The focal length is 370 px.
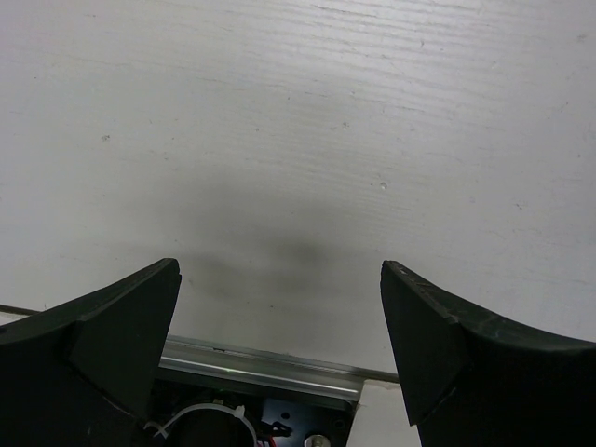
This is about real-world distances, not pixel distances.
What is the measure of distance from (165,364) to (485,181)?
0.254 metres

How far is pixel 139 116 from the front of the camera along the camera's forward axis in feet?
0.707

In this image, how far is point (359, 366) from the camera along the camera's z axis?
0.263 m

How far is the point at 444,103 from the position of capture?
0.202 meters

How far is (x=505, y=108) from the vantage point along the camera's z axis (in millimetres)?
201

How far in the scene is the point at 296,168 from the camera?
0.219 m

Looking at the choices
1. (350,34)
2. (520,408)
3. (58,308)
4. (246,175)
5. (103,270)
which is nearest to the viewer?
(520,408)

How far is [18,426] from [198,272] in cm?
18.1

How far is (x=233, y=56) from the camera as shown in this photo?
0.202 meters

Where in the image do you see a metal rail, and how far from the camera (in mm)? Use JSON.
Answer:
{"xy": [261, 372], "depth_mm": 271}

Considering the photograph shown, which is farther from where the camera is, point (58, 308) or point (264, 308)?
point (264, 308)

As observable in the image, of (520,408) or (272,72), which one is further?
(272,72)

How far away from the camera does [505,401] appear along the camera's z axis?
0.065 m

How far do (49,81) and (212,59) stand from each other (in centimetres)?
9.9

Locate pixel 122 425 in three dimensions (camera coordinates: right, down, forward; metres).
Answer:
(-0.047, 0.055, 0.101)

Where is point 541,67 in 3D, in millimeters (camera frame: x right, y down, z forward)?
(134, -85, 193)

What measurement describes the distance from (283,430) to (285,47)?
26.6 cm

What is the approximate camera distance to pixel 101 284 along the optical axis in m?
0.255
